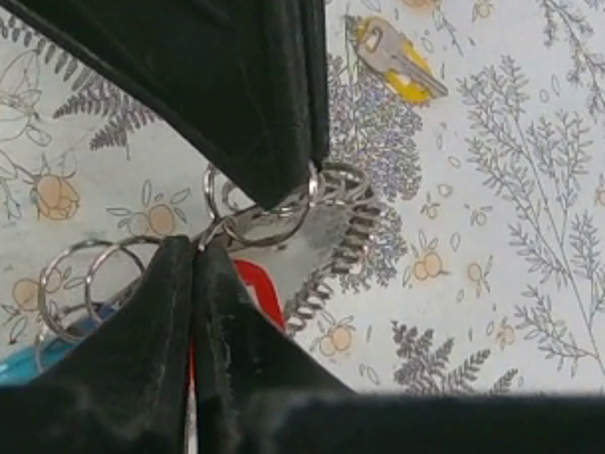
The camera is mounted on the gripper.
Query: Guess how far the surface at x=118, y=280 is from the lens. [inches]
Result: Approx. 12 in
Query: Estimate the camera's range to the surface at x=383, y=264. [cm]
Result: Approx. 36 cm
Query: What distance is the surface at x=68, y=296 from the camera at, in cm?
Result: Approx. 29 cm
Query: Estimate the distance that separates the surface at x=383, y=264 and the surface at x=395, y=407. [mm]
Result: Approx. 326 mm
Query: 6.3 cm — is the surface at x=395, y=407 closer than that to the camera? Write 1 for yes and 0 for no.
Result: 1
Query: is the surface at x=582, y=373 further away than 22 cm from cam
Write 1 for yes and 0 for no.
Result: 1
